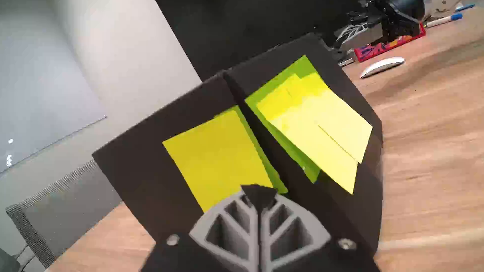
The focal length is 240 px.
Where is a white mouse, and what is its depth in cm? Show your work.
Pixel: (382, 67)
Edge pixels: (360, 73), (403, 58)
Span in pixels = sqrt((403 - 360)**2 + (73 - 58)**2) = 46 px
True span ~ 10.5 cm
Distance from the camera = focal length * true span / span in pixels = 240 * 10.5 / 46 = 54.8 cm
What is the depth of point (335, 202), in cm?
14.7
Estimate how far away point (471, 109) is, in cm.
24.3
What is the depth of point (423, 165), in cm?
21.2
